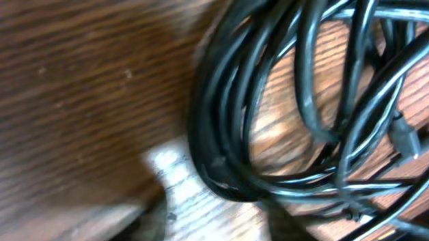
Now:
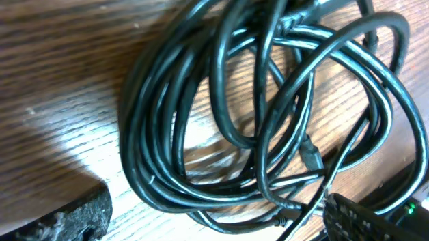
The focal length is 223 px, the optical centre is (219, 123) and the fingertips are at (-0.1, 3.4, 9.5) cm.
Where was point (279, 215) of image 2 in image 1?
[351, 209]
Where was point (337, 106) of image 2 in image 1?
out of view
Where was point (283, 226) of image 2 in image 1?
[355, 221]
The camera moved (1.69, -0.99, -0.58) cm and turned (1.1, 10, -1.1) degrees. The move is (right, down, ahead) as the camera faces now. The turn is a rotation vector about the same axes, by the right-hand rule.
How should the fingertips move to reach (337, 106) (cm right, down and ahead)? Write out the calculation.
In image 1: out of view, so can't triangulate
Estimated depth ~ 15.2 cm
Right of the camera = (x - centre x) * depth / focal length = (337 - 219) * 15.2 / 223 = 8.0 cm
Down from the camera = (y - centre y) * depth / focal length = (106 - 123) * 15.2 / 223 = -1.2 cm
From the fingertips = (right, down, depth) - fingertips = (8.0, -1.2, 15.2) - (-0.1, 3.4, 9.5) = (8.1, -4.6, 5.7) cm
Is that point where the fingertips would close? no
